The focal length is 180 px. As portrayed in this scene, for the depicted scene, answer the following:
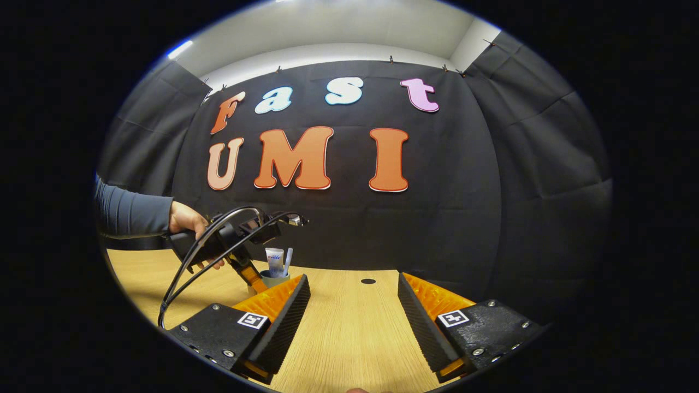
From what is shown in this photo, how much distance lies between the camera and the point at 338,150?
0.67 m

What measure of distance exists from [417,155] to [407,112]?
23.7 cm

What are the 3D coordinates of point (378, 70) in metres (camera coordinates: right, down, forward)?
(0.137, -0.789, 0.667)

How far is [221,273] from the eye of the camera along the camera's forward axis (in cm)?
45.1

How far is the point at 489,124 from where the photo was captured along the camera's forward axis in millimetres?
575

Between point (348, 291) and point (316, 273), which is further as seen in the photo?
point (316, 273)

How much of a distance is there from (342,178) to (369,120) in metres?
0.31

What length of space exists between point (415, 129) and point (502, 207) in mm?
568

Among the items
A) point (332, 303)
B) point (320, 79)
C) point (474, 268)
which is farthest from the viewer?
point (320, 79)

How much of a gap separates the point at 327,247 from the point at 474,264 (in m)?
0.66

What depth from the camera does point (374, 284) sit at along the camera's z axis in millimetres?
513

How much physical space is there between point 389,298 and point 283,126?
86.4 centimetres

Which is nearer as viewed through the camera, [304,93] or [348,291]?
[348,291]

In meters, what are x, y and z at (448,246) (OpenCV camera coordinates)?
(0.394, 0.207, 0.619)

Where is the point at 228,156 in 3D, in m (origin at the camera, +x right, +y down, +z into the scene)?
(-0.662, -0.273, 0.737)

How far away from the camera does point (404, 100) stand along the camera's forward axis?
25.60 inches

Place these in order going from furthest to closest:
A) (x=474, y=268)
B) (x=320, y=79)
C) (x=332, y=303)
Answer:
(x=320, y=79), (x=474, y=268), (x=332, y=303)

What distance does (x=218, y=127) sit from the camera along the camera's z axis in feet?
2.49

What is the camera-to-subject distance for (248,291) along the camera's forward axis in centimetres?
36.2

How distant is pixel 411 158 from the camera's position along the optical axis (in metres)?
0.65

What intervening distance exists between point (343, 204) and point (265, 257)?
0.45m

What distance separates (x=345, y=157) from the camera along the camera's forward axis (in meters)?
0.67
